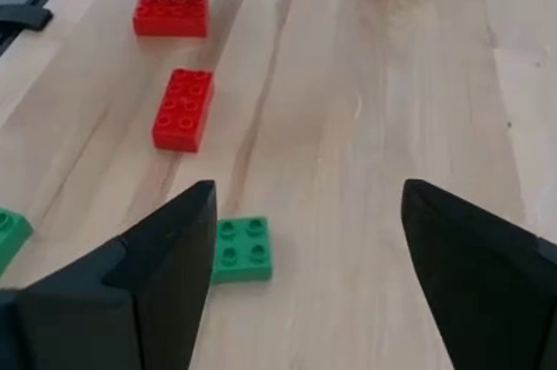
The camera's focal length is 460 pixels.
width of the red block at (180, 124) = 34 mm
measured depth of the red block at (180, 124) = 310 mm
